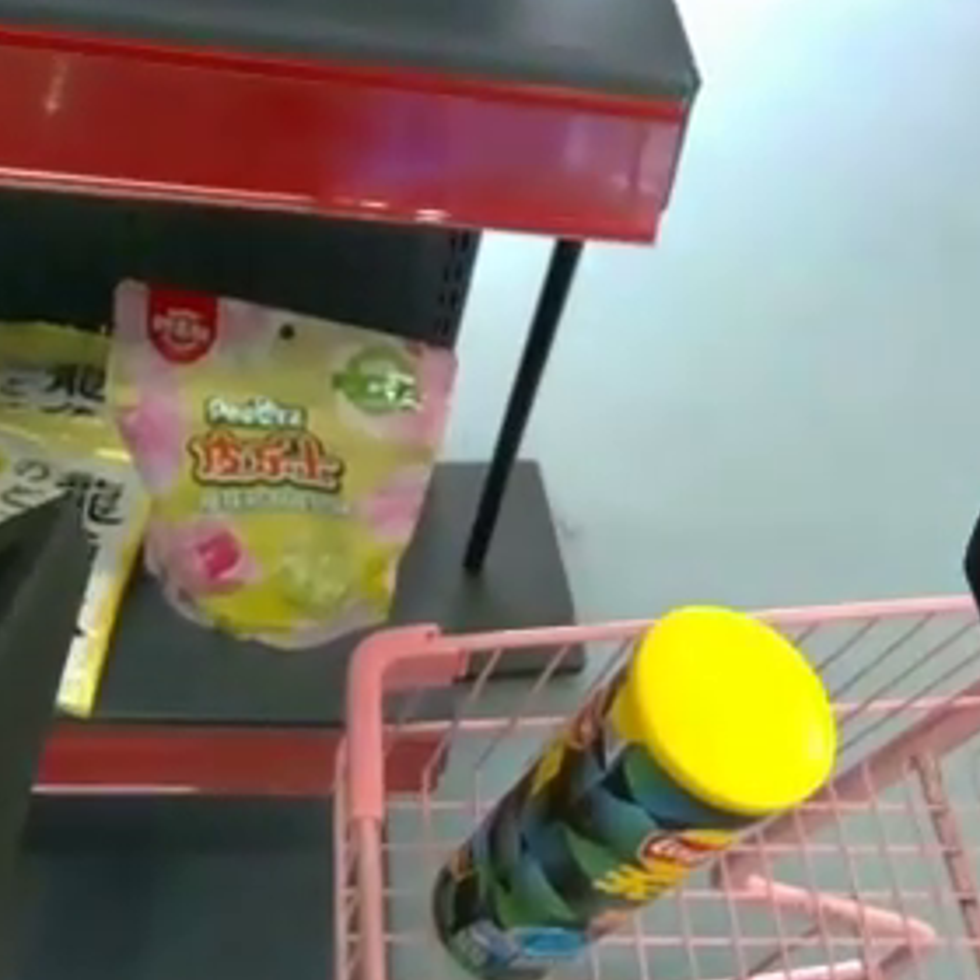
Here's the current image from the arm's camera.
Q1. Laying a cloth over one half of the frame, left or right, which half leaves the yellow lid covered?
A: right
B: left
A1. A

Q2. To centre the yellow lid in a zoomed-in view, which direction should the view window pan, right or left?
A: left
B: right
A2. B

